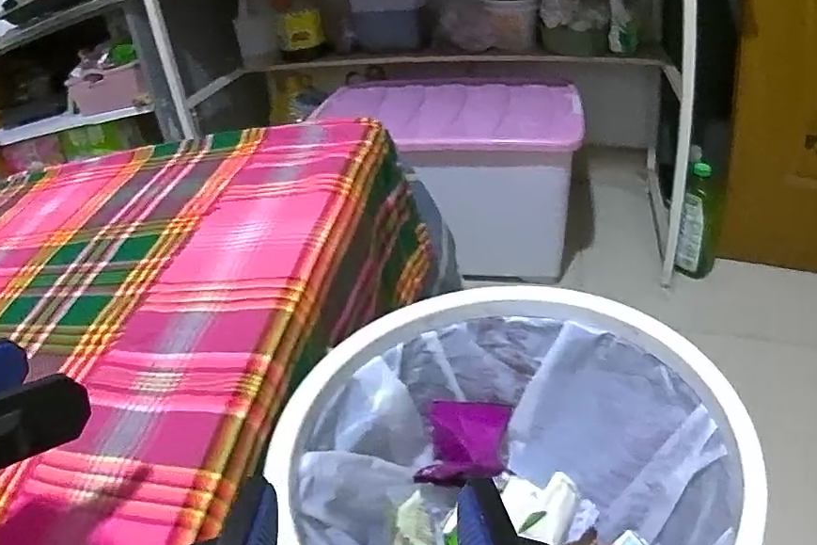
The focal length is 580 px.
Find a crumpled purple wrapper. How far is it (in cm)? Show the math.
Location: (466, 435)
Endpoints: (460, 477), (470, 402)
Span in the image = sqrt((470 - 460)^2 + (477 - 402)^2) = 76 px
Real span: about 5.0 cm
Depth = focal length * real span / span in the image = 580 * 5.0 / 76 = 38.2 cm
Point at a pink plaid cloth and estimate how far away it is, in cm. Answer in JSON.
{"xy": [142, 275], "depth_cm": 38.5}
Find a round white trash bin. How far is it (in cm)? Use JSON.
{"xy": [748, 463], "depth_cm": 22.7}
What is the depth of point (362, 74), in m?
1.291
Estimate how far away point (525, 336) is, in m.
0.353
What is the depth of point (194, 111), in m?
1.171
